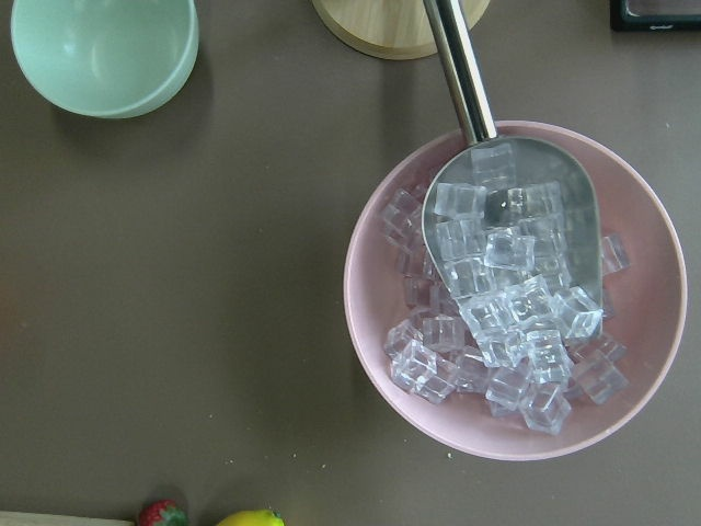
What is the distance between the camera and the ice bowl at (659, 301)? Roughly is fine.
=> 31 cm from the camera.
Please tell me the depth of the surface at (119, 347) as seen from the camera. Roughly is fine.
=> About 41 cm.
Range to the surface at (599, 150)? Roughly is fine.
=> Maybe 30 cm.
